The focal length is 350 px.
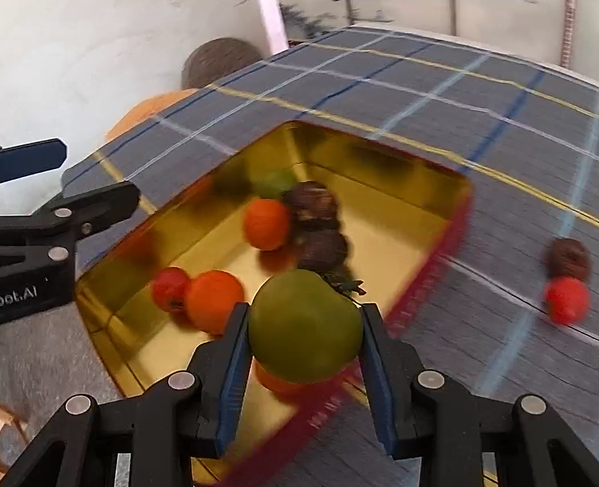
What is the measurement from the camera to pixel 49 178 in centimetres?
135.6

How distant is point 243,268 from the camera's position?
259mm

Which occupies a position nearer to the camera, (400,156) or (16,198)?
(400,156)

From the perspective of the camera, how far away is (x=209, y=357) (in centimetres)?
8.5

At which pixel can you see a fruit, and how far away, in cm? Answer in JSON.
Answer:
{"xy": [304, 327], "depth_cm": 9.4}

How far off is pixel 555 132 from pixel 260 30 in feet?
5.740

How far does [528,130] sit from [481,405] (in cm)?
35.4

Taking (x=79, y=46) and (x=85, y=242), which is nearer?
(x=85, y=242)

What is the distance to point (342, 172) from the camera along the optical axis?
0.294 meters

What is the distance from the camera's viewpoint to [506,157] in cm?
28.6

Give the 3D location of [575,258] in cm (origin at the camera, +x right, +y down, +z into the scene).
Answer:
(18.1, 1.3, 18.0)

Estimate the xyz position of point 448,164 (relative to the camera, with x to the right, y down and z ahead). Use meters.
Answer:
(0.135, -0.071, 0.294)

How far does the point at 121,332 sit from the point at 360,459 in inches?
7.39

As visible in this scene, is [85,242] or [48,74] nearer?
[85,242]

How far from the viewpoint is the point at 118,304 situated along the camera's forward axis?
246 millimetres

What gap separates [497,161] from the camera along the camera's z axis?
28.4cm

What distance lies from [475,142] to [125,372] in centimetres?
35.5

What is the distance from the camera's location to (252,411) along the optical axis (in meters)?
0.187
